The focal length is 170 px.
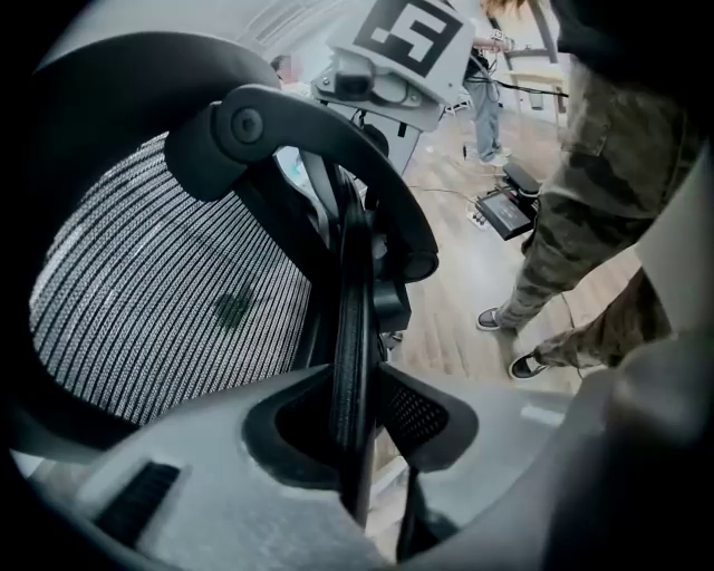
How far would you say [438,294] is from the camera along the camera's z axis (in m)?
0.929

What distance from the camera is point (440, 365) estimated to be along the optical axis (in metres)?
0.754

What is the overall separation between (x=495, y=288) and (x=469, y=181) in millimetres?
1010

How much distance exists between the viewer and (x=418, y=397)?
0.219ft

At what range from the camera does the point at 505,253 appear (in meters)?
0.779

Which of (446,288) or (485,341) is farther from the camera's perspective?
(446,288)

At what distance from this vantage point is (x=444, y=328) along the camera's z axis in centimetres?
82.6

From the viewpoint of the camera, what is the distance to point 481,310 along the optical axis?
2.463ft

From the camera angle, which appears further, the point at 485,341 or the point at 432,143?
the point at 432,143

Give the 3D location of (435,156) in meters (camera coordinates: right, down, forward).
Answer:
(0.921, -1.495, 1.594)

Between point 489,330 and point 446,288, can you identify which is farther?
point 446,288

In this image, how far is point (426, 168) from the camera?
61.55 inches

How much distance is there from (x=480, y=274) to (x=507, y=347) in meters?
0.414

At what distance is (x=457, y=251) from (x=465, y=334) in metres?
0.522

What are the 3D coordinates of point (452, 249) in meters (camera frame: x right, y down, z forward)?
(0.622, -0.226, 1.004)

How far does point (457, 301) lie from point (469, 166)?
4.466 ft

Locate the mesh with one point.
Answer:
[157, 302]

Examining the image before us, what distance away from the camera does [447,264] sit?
979mm
